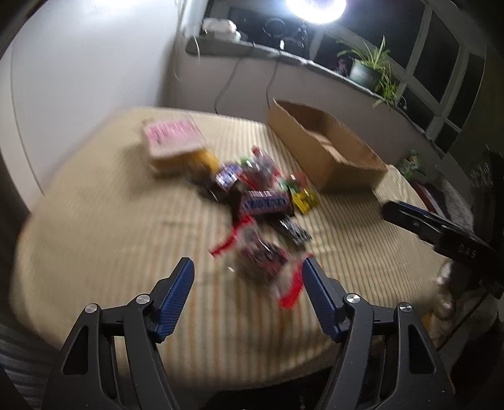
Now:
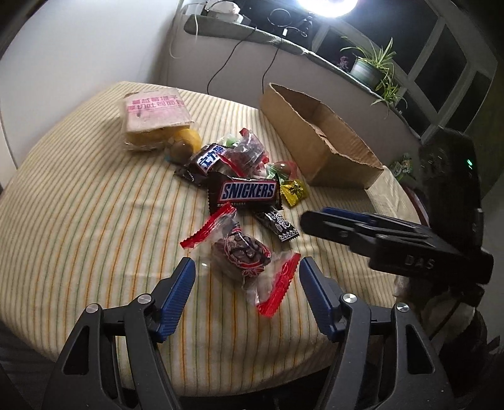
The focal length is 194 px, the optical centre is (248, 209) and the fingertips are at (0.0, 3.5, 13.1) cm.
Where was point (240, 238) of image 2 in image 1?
[261, 244]
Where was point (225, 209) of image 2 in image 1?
[246, 220]
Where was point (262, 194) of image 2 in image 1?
[277, 205]
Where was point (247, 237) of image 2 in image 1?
[266, 242]
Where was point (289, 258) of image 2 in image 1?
[304, 258]
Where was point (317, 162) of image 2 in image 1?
[324, 171]
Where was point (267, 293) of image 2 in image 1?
[287, 289]
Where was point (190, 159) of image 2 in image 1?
[210, 179]
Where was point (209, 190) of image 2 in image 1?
[230, 205]
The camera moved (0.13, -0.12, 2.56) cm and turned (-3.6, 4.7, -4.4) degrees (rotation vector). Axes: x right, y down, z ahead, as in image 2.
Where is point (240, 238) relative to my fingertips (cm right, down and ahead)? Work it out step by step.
Match in image 1: (261, 244)
Lens distortion: small
Without the rotation = (261, 244) rotated by (3.6, -4.7, 4.4) degrees = (243, 232)
Shift in y = 232 - 238 = -6 px, too small to triangulate
Depth: about 13.4 cm
Right of the camera = (x - centre x) * depth / focal length = (240 - 248) * 13.4 / 194 = -0.6 cm
Down from the camera = (y - centre y) * depth / focal length = (238 - 209) * 13.4 / 194 = 2.0 cm
Offset = (right, down, depth) - fingertips = (-0.6, 2.0, 13.4) - (0.0, 3.5, 13.1) = (-0.6, -1.5, 0.3) cm
Between the fingers? maybe
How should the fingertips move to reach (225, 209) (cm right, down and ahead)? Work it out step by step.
Match in image 1: (246, 220)
Lens distortion: small
Without the rotation = (246, 220) rotated by (3.6, -4.7, 4.4) degrees = (230, 207)
Shift in x = 230 - 225 = 5 px, too small to triangulate
Depth: about 16.1 cm
Right of the camera = (x - centre x) * depth / focal length = (225 - 248) * 16.1 / 194 = -1.9 cm
Down from the camera = (y - centre y) * depth / focal length = (209 - 209) * 16.1 / 194 = 0.0 cm
Offset = (right, down, depth) - fingertips = (-1.9, 0.0, 16.1) - (0.0, 3.5, 13.1) = (-1.9, -3.5, 3.0) cm
Between the fingers? no
